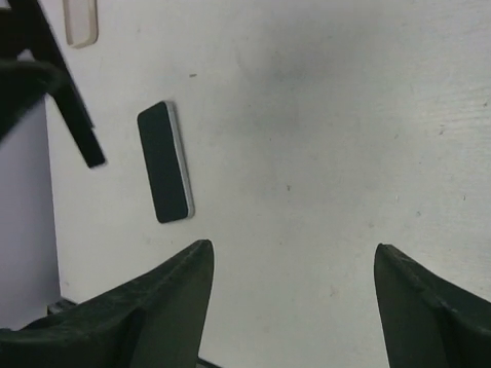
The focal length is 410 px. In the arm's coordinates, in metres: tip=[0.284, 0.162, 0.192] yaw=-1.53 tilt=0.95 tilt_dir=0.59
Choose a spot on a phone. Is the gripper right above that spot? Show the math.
Phone: at (156, 121)
Going straight down, the gripper lands at: (449, 202)
Error right in the picture ~ -0.349 m
Error up in the picture ~ 0.076 m
Picture right, in the arm's axes = (cos(yaw), sin(yaw)) = (cos(-1.53), sin(-1.53)) = (0.041, -0.999)
Picture up, in the arm's axes = (-sin(yaw), cos(yaw)) = (0.999, 0.041)
Move = error right * picture right + error up * picture up = -0.349 * (0.041, -0.999) + 0.076 * (0.999, 0.041) = (0.062, 0.352) m
Target = tip + move = (0.284, 0.162) + (0.062, 0.352) = (0.346, 0.514) m
Distance to move = sqrt(0.062**2 + 0.352**2) = 0.357 m
Lined up (within 0.02 m)? 0.357 >= 0.02, so no
